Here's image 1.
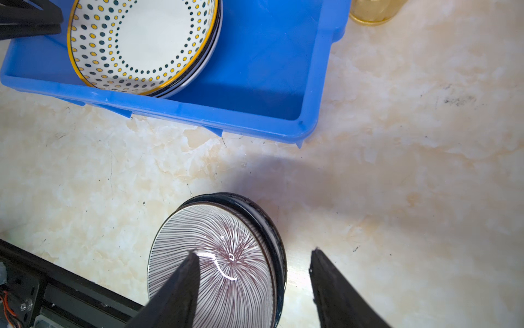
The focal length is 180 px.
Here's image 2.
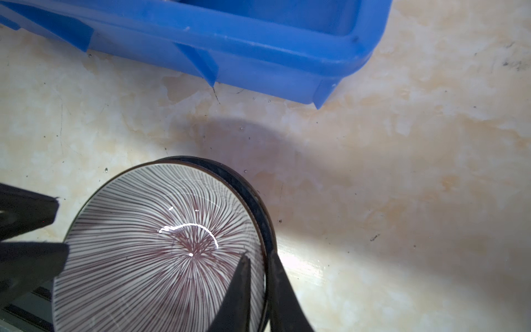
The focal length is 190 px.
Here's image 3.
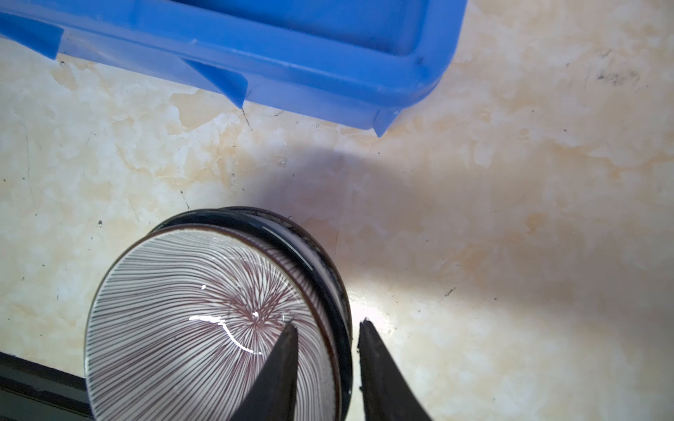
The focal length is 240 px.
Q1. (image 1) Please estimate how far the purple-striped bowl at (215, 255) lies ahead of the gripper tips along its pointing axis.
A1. Approximately 5.6 centimeters.

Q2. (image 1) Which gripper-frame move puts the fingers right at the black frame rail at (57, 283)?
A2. Shift 29.5 centimeters to the left, 20.0 centimeters down and 10.7 centimeters forward.

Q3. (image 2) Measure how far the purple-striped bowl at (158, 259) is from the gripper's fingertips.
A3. Estimated at 8.1 centimeters.

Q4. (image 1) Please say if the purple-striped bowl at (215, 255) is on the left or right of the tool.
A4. Left!

